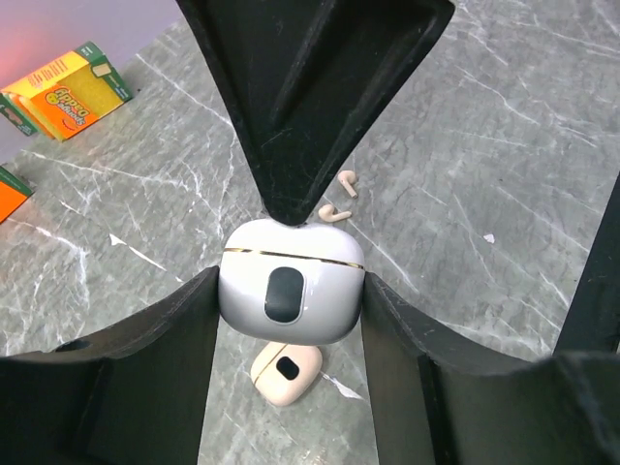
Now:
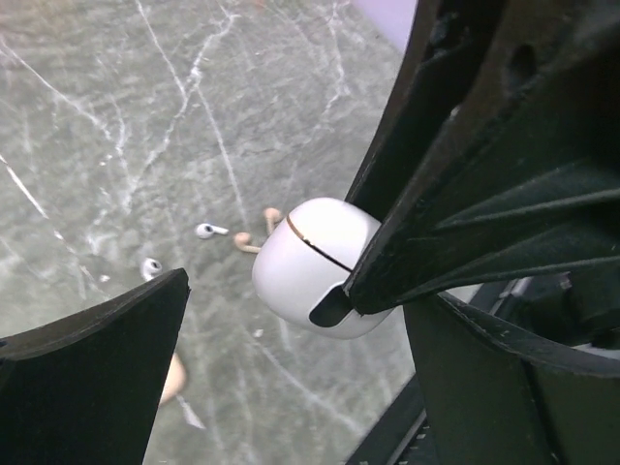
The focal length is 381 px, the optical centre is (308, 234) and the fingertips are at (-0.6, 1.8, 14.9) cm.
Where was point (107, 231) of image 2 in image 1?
[212, 259]
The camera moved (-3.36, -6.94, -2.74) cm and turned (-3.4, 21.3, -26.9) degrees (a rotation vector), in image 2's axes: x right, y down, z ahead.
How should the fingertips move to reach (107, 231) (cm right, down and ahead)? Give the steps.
Same point in image 1: (212, 259)
Lens distortion: small
Without the rotation = (212, 259) rotated by (3.4, -21.3, 26.9) degrees = (47, 147)
Disparity in y = 147 − 231 = -84 px
Pixels from centre = 147 − 234 = -87 px
Depth = (focal length × move down − pixels from centre × move ahead) / disparity = (381 × (-6.94) − (-87) × (-2.74)) / (-84) = (-2644.14 − 238.38) / (-84) = -2882.52 / (-84) = 34.3 cm
Right of the camera ≈ -18.4 cm
Down from the camera ≈ -0.4 cm
From the fingertips = (right, down, depth) − fingertips = (-18.4, -0.4, 34.3) − (-0.6, 1.8, 14.9) = (-17.8, -2.2, 19.4) cm
Between the fingers? no
